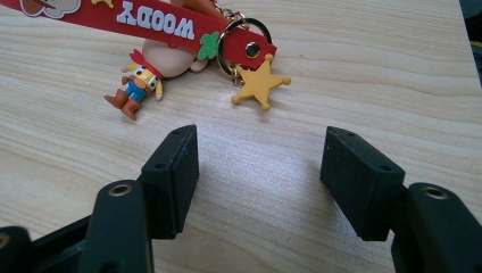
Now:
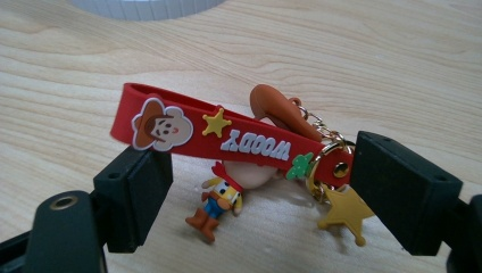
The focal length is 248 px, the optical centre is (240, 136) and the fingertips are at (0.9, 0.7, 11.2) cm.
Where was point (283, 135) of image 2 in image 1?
[183, 12]
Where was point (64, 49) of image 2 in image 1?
out of view
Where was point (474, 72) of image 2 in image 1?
out of view
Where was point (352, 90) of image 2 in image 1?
[282, 5]
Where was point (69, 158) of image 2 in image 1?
[12, 70]
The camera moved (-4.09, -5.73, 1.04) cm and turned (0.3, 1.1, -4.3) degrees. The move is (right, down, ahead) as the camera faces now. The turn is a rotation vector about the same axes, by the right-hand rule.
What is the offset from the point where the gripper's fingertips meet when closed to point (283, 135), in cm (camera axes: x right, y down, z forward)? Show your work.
In image 1: (183, 12)
Lens distortion: small
With the camera's turn undone = (183, 12) rotated by (-0.3, -1.1, 4.3) degrees = (188, 9)
Parallax in y = 9 - 135 = -126 px
Pixels from centre = 9 - 136 = -127 px
Depth = (focal length × move down - pixels from centre × move ahead) / parallax = (248 × (-5.73) - (-127) × 1.04) / (-126) = (-1421.04 - (-132.08)) / (-126) = -1288.96 / (-126) = 10.2 cm
Right of the camera = (x - centre x) × depth / focal length = (283 - 240) × 10.2 / 248 = 1.8 cm
Down from the camera = (y - centre y) × depth / focal length = (135 - 136) × 10.2 / 248 = 0.0 cm
Offset = (right, down, depth) - fingertips = (1.8, 0.0, 10.2) - (0.9, 0.7, 11.2) = (0.9, -0.7, -1.0) cm
Between the fingers? yes
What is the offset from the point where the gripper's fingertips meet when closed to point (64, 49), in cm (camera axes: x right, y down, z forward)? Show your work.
In image 1: out of view, so can't triangulate
Estimated depth ≈ 16.2 cm
Right of the camera ≈ -11.7 cm
Down from the camera ≈ -5.7 cm
Offset = (right, down, depth) - fingertips = (-11.7, -5.7, 16.2) - (0.9, 0.7, 11.2) = (-12.6, -6.4, 5.0) cm
Between the fingers? no
